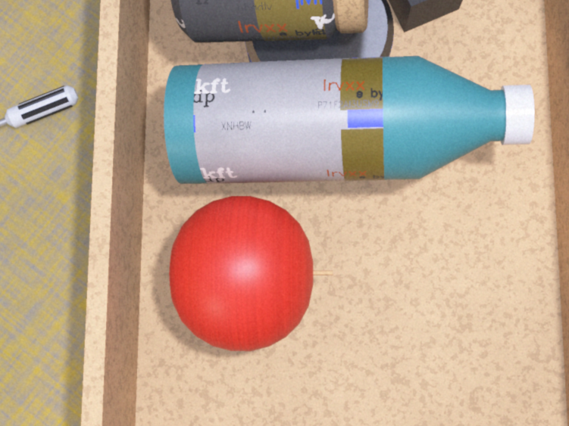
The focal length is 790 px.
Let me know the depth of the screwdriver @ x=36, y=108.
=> ~47.2 cm
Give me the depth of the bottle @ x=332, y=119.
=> ~38.3 cm
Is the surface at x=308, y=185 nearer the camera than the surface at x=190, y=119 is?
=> No
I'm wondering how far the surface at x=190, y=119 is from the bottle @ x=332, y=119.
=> ~7.0 cm
